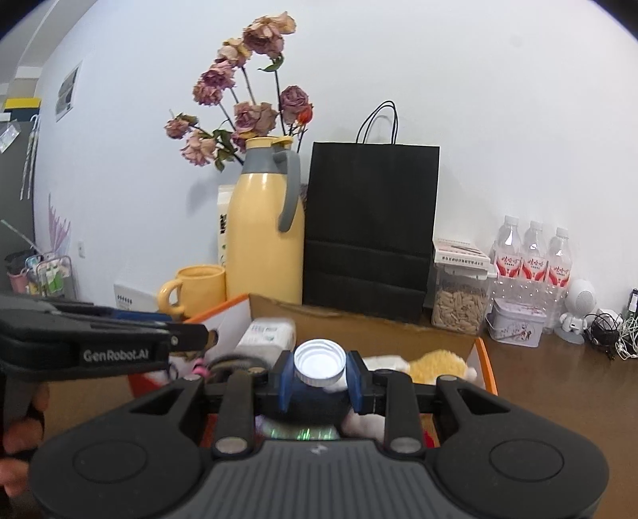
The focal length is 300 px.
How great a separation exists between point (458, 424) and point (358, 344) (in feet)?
1.07

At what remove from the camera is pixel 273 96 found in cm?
64.1

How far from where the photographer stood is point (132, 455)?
0.04 meters

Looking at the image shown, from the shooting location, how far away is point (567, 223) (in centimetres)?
46.7

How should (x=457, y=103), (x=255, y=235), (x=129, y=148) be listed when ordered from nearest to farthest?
1. (x=255, y=235)
2. (x=457, y=103)
3. (x=129, y=148)

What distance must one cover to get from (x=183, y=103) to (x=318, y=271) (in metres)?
0.72

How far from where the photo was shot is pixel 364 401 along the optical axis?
9.6 cm

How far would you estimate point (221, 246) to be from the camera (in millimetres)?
585

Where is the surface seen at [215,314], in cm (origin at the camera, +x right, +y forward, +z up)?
(-13.4, 36.4, -3.5)

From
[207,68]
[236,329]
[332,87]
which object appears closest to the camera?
[236,329]

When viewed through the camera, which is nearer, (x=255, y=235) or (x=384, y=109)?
(x=255, y=235)

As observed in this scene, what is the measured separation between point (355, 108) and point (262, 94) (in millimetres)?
263

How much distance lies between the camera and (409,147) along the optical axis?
0.47 m

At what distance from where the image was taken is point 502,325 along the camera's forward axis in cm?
45.8

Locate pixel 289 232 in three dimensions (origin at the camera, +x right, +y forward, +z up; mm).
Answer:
(-50, 468, 88)

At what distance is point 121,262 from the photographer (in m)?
1.05

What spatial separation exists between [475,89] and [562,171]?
0.26m

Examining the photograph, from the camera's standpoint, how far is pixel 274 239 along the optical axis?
46.2 centimetres

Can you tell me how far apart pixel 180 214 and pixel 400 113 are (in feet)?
2.30

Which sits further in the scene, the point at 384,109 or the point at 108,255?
the point at 108,255

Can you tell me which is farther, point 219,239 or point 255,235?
point 219,239

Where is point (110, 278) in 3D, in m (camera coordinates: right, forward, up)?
(-0.957, 1.108, 0.040)

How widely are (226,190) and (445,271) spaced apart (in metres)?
0.46
